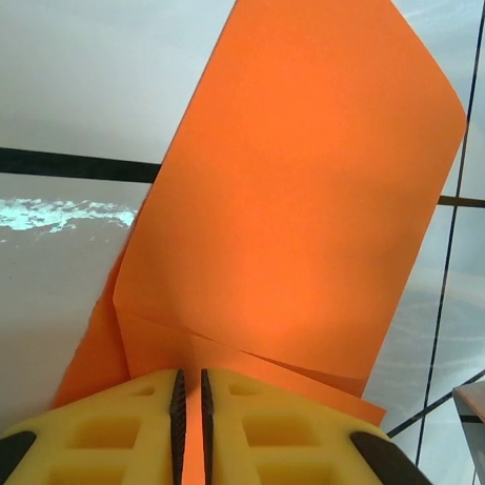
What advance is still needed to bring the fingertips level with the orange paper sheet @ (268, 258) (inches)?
1.0
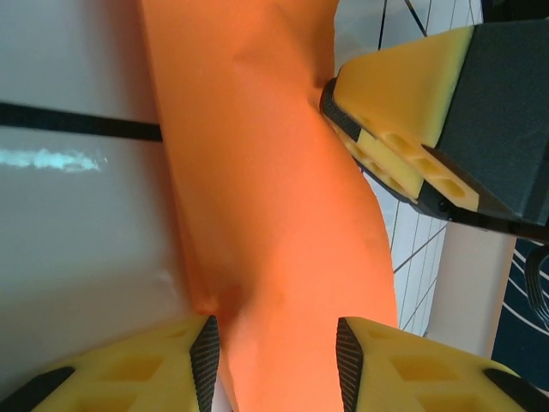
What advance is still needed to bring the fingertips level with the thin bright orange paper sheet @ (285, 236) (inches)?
1.5
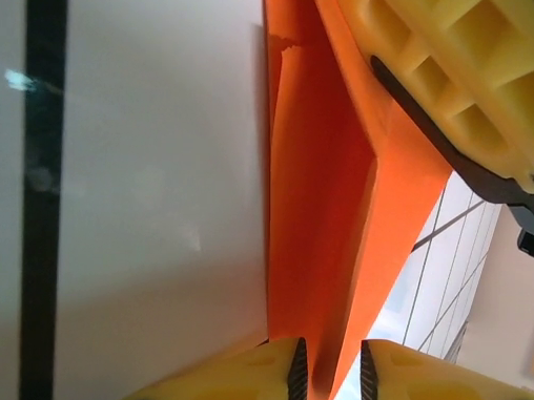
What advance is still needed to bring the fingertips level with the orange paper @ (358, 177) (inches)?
1.1
